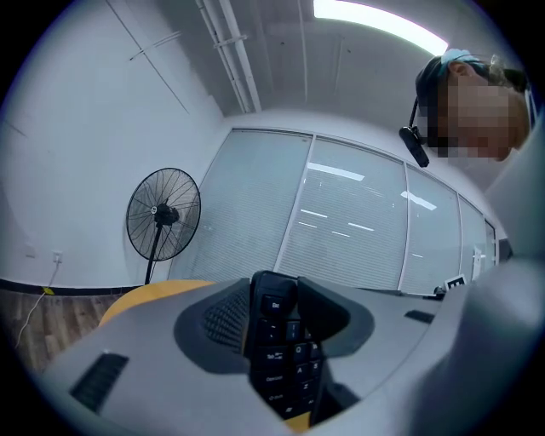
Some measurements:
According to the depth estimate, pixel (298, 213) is 41.8 in from the camera.
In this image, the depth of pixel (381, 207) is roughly 37.4 in.
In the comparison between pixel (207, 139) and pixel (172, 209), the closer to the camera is pixel (172, 209).
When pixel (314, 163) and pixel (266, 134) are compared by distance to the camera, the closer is pixel (314, 163).
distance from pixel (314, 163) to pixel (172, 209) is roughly 52.6 in
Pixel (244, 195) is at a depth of 46.3 in.
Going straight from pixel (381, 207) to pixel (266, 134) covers 55.9 in.
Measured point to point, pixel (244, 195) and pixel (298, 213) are 20.6 in apart.
